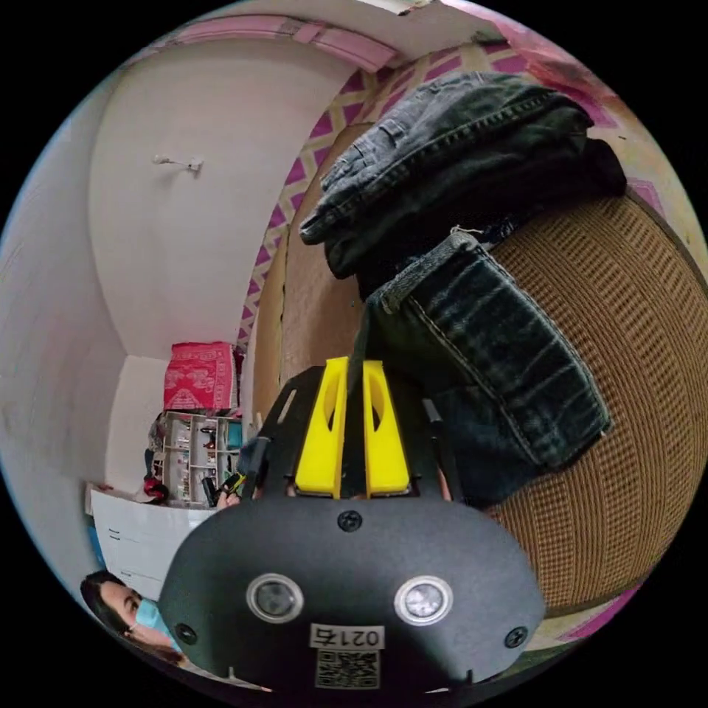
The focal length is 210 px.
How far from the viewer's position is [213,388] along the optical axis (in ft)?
11.146

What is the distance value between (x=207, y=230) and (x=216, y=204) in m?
0.369

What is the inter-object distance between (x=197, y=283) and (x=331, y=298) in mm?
2967

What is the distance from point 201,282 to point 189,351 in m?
1.783

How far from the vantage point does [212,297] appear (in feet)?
9.008

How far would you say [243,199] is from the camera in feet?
5.681

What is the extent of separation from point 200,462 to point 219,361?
206.8 cm

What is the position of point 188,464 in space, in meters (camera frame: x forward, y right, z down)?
(2.926, -3.242, 2.046)

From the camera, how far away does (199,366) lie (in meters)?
3.430

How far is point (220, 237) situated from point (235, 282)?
0.739m

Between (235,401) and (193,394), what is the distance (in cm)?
85.3

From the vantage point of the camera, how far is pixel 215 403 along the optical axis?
332.2 cm

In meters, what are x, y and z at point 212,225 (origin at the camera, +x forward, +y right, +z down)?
(1.856, -1.756, -1.623)

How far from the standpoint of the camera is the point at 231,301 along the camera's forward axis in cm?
289.8

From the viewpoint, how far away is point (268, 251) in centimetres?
237.5

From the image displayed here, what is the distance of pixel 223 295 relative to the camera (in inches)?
109.08

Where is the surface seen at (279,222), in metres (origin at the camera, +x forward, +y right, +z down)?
(2.079, -0.921, -1.629)

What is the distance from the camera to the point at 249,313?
10.468ft
